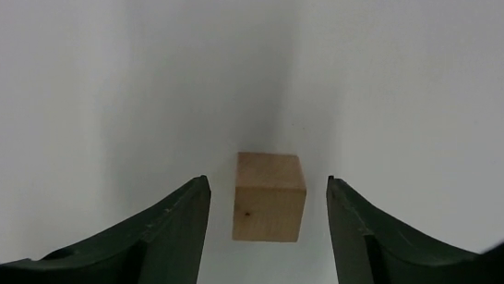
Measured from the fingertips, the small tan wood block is 0.3 cm away.
